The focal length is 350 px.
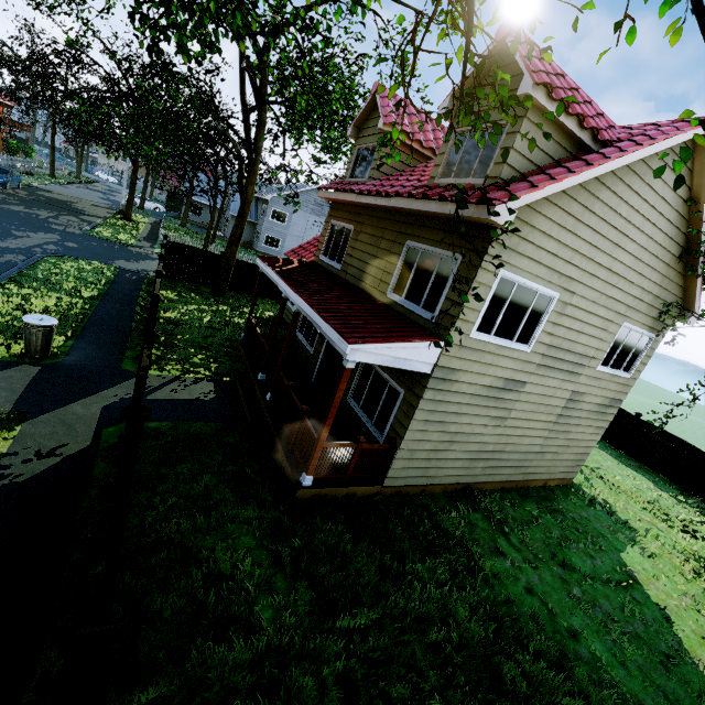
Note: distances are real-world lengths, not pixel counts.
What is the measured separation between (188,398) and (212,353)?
3257 mm

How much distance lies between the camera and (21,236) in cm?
1773

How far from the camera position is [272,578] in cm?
536

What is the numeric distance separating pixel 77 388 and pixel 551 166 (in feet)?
36.2

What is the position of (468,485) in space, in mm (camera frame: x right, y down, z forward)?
(3062, 3498, 9289)

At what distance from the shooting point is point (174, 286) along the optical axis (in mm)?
18531

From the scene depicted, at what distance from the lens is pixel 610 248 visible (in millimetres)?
7684

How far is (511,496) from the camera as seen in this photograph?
9.89m

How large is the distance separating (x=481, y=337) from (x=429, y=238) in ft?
8.05

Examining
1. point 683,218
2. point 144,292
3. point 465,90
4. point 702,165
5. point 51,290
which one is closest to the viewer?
point 465,90

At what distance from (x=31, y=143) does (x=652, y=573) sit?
11729cm

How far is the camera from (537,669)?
5133 mm

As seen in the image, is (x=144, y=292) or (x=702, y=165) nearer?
(x=702, y=165)

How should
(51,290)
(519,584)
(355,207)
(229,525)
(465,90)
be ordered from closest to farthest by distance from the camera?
1. (465,90)
2. (229,525)
3. (519,584)
4. (355,207)
5. (51,290)

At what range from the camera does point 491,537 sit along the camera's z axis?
794 centimetres

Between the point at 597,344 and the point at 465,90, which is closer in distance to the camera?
the point at 465,90

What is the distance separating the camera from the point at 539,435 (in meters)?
9.70

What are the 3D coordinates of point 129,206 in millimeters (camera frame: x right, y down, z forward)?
(-20527, -13431, 32438)

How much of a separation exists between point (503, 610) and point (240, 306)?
1691 centimetres

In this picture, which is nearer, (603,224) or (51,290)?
(603,224)

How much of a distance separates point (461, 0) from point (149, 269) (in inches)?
827

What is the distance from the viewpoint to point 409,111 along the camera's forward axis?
10.7 meters

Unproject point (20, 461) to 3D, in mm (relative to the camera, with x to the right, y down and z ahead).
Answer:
(-5539, 1810, 5879)
